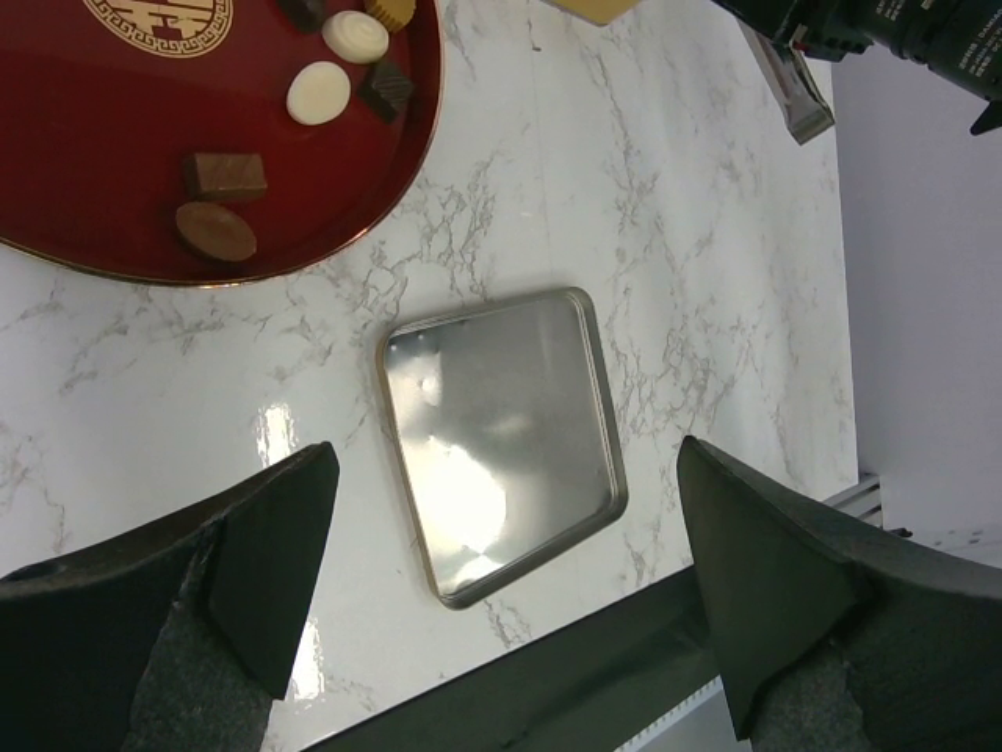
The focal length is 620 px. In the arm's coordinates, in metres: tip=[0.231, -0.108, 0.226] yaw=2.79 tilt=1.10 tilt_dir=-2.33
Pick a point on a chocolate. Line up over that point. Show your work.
Chocolate: pixel (213, 176)
Where the gripper would land: (253, 441)
Gap right in the image: about -0.029 m
Gap up in the image: about 0.129 m
Image right, in the arm's axes = (cos(yaw), sin(yaw)) = (cos(2.79), sin(2.79)) = (-0.939, 0.344)
Image up, in the arm's axes = (-sin(yaw), cos(yaw)) = (-0.344, -0.939)
Move = gap right * image right + gap up * image up = -0.029 * (-0.939, 0.344) + 0.129 * (-0.344, -0.939) = (-0.017, -0.131) m
New position = tip + move = (0.231, -0.108) + (-0.017, -0.131) = (0.214, -0.239) m
Length of the move = sqrt((-0.017)^2 + (-0.131)^2) = 0.132 m
Already lined up (within 0.02 m)? 0.132 >= 0.02, so no
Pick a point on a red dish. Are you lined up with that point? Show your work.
Red dish: pixel (110, 102)
Where the gripper would land: (253, 441)
Gap right in the image: about -0.072 m
Gap up in the image: about 0.158 m
Image right, in the arm's axes = (cos(yaw), sin(yaw)) = (cos(2.79), sin(2.79)) = (-0.939, 0.344)
Image up, in the arm's axes = (-sin(yaw), cos(yaw)) = (-0.344, -0.939)
Move = gap right * image right + gap up * image up = -0.072 * (-0.939, 0.344) + 0.158 * (-0.344, -0.939) = (0.013, -0.173) m
New position = tip + move = (0.231, -0.108) + (0.013, -0.173) = (0.244, -0.281) m
Length of the move = sqrt(0.013^2 + (-0.173)^2) = 0.173 m
Lined up (within 0.02 m)? 0.173 >= 0.02, so no
